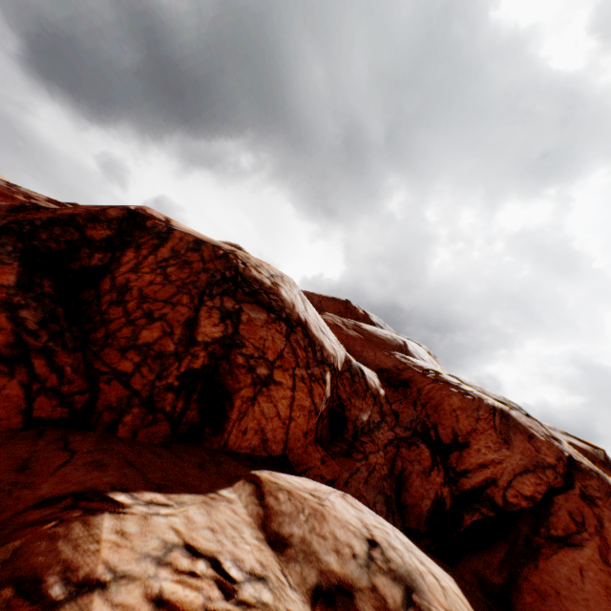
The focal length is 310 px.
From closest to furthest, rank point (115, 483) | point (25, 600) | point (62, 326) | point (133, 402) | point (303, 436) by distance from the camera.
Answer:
point (25, 600)
point (115, 483)
point (133, 402)
point (62, 326)
point (303, 436)

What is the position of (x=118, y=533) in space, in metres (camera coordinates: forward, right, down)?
(4.36, -2.66, 3.25)

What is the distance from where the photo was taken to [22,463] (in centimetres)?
541

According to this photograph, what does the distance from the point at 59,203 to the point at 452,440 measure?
60.7ft

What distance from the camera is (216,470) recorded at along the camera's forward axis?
279 inches

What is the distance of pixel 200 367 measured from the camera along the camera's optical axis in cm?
783

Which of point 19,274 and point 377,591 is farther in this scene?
point 19,274

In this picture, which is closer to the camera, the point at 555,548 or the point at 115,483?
the point at 115,483

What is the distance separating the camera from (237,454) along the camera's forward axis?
820 cm

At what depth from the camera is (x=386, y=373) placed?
1664 cm

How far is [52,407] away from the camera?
6.47 m

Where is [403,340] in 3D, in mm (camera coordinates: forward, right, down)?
(21359, 6842, 2436)

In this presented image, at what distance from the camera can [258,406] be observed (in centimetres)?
865

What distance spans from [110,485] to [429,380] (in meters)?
14.0

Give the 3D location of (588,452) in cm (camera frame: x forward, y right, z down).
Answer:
(2177, 2017, 1051)

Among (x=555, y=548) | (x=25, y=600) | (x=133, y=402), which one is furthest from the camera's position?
(x=555, y=548)

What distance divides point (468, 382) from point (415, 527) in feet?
32.6

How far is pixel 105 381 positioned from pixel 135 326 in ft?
4.96

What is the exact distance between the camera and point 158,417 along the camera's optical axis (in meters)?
7.08

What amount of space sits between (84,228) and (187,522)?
27.5ft

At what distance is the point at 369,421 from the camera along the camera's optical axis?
40.2ft

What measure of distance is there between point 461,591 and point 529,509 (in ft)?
31.1

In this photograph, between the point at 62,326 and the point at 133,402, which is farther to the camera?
the point at 62,326
